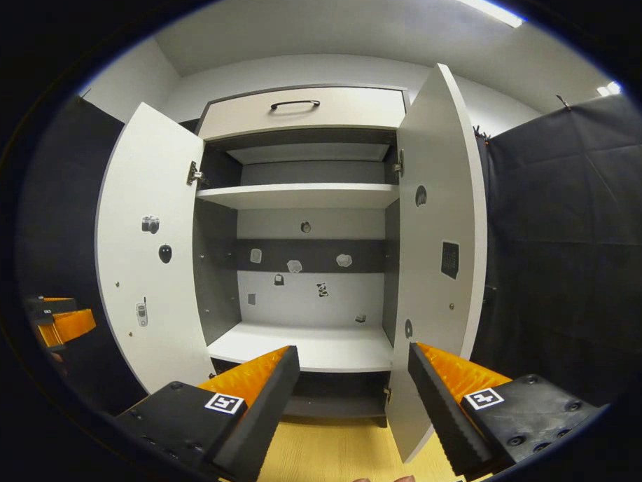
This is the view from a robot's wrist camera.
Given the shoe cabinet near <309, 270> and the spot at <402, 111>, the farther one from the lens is the shoe cabinet near <309, 270>.
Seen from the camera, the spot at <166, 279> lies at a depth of 35.3 cm.
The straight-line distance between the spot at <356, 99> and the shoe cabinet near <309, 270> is 54.3 cm.
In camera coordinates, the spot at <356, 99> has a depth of 39.5 cm.
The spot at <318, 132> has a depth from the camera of 42.5 cm.
